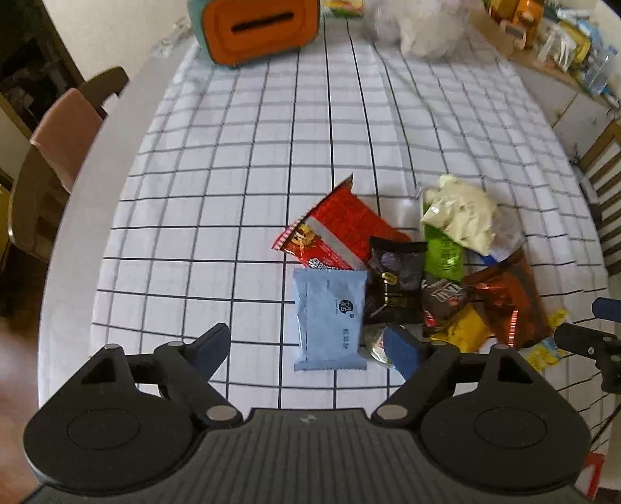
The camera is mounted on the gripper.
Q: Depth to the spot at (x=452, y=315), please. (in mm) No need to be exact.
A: 216 mm
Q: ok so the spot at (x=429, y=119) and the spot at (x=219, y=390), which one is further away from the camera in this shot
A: The spot at (x=429, y=119)
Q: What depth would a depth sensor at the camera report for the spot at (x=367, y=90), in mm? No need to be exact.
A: 369 mm
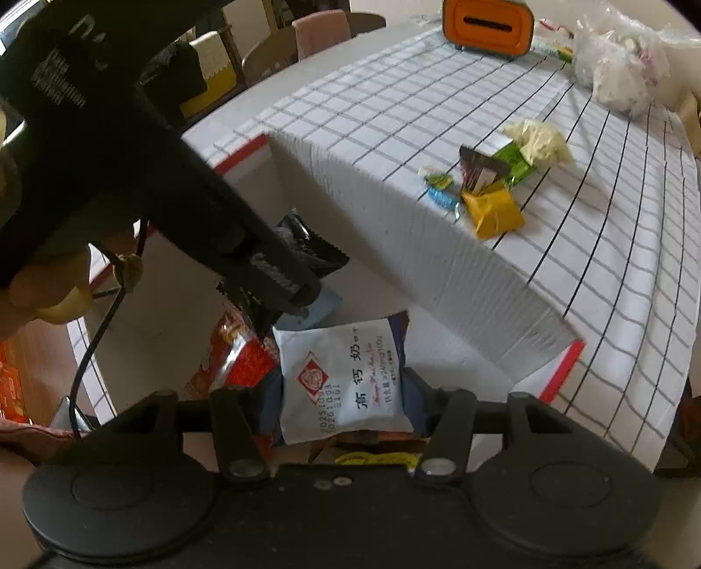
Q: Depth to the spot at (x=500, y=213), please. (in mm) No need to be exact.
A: 290 mm
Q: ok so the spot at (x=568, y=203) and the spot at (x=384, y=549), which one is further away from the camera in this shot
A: The spot at (x=568, y=203)
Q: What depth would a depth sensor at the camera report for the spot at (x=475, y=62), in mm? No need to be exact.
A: 483 mm
